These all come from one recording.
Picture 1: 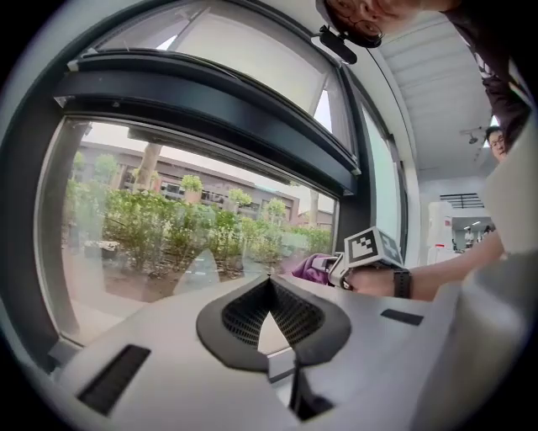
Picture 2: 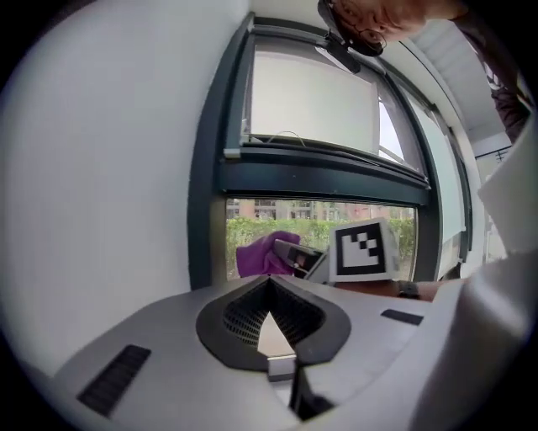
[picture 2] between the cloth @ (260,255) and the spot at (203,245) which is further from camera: cloth @ (260,255)
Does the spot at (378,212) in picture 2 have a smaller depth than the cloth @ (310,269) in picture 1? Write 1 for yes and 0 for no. 0
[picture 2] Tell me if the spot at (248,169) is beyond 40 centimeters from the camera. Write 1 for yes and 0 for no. 0
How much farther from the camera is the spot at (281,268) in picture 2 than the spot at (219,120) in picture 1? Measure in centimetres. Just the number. 5.6
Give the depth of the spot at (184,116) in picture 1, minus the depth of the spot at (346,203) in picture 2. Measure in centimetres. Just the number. -21.6
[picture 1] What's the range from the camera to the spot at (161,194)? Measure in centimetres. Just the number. 20.5
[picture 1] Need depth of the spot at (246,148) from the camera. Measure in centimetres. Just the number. 22.3
